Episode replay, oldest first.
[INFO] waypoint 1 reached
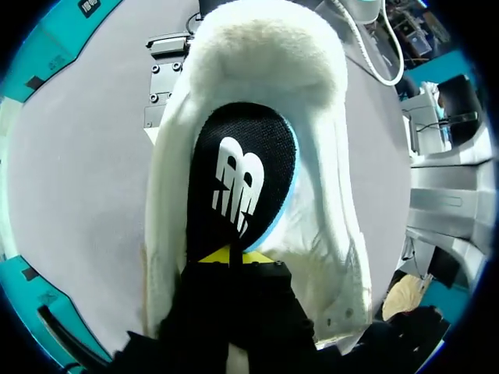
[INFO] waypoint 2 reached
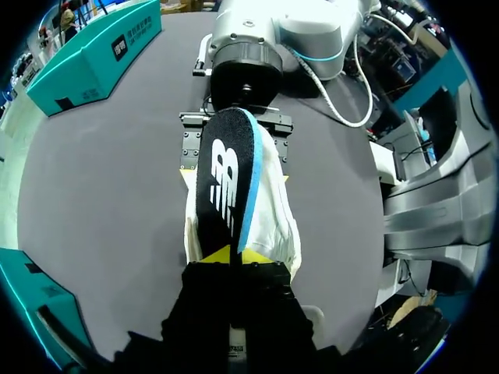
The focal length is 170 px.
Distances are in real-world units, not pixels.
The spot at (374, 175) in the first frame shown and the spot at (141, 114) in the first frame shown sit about twenty-eight centimetres from each other.
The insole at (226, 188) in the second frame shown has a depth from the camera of ten centimetres.
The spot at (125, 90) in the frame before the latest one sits twelve centimetres from the camera.
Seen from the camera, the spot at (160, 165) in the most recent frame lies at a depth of twenty-one centimetres.
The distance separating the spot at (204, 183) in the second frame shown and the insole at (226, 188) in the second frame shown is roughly three centimetres.
